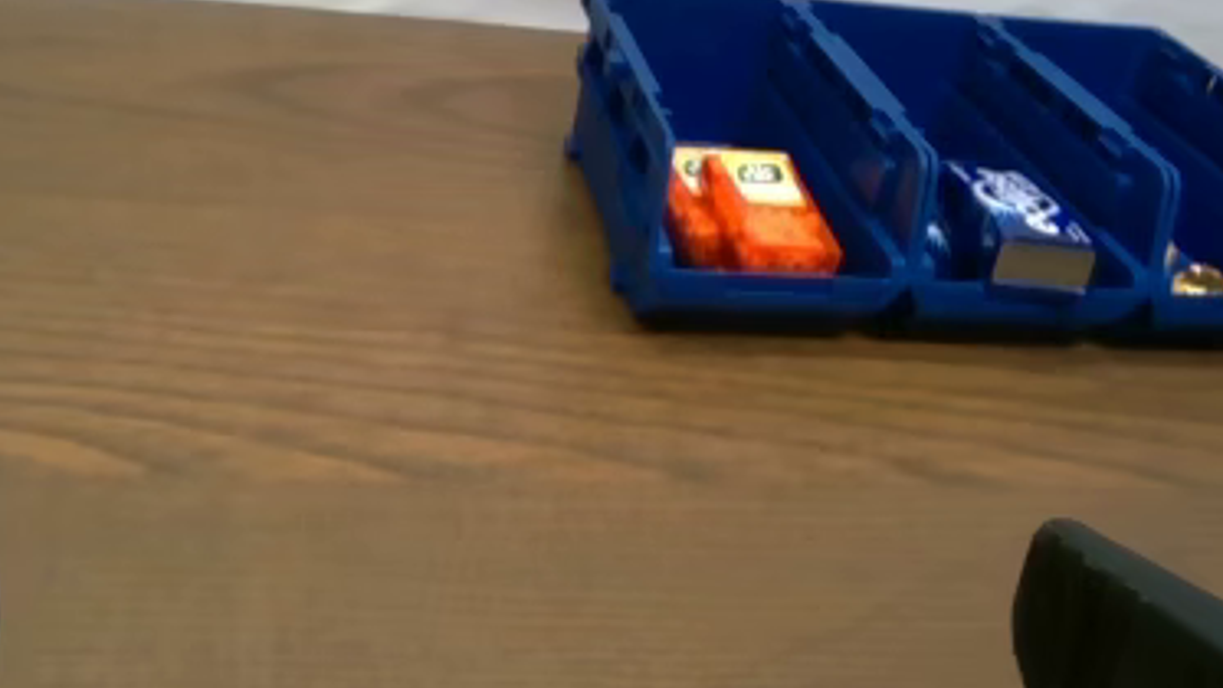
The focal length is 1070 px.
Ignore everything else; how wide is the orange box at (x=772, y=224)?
Around 4.0cm, I'd say.

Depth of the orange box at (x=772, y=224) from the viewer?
Roughly 38.7cm from the viewpoint.

